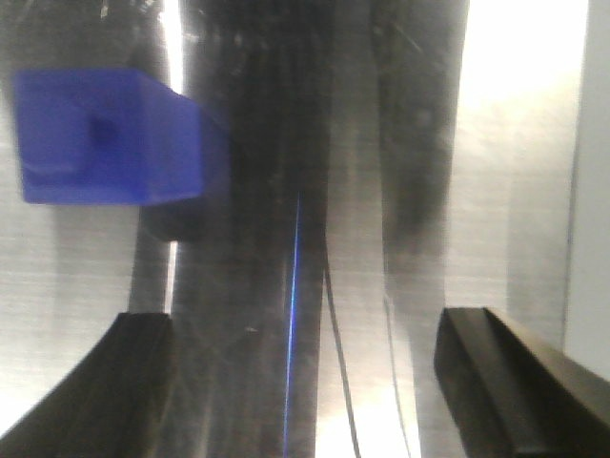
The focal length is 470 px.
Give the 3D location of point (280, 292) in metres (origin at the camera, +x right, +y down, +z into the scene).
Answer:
(-0.012, 0.039, 0.234)

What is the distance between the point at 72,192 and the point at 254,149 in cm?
8.9

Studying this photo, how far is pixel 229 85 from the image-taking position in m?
0.227

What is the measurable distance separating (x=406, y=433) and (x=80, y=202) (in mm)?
185

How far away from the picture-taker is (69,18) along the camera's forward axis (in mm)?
229

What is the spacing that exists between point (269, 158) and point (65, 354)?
0.142 m

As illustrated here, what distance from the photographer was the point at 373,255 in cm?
22.9

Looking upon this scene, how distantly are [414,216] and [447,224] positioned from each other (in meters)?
0.016

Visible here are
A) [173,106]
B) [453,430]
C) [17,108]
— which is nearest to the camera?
[17,108]

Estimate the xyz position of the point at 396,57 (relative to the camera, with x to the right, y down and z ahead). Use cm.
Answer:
(4.3, -7.2, 22.2)

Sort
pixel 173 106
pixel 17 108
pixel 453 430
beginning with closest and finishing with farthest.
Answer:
1. pixel 17 108
2. pixel 173 106
3. pixel 453 430

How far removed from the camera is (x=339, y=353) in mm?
234

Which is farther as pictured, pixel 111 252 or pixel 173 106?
pixel 111 252

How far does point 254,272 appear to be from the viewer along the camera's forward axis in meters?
0.233

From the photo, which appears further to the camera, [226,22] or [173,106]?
[226,22]

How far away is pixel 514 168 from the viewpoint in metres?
0.223

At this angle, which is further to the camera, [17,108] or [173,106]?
[173,106]

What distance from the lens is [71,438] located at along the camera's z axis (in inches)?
2.86

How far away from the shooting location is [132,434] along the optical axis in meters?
0.082

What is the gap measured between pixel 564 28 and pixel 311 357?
19.3 centimetres

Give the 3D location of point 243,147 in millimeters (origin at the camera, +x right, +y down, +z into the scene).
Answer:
(-30, -31, 229)

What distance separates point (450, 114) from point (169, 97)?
0.129 m

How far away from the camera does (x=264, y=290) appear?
234 millimetres
